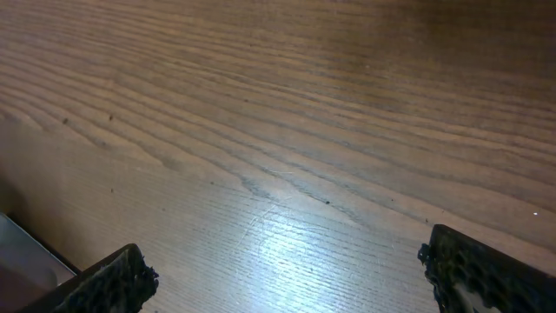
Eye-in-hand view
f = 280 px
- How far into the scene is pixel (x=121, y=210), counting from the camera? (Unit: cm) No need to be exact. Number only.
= 29
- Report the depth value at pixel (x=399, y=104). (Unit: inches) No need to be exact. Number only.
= 8
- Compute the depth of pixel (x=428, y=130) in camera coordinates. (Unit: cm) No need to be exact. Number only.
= 20
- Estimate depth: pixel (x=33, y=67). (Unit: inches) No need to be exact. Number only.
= 12
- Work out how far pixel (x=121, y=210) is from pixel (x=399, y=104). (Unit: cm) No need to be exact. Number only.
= 28
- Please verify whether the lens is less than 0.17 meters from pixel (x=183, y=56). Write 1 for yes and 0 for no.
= 0
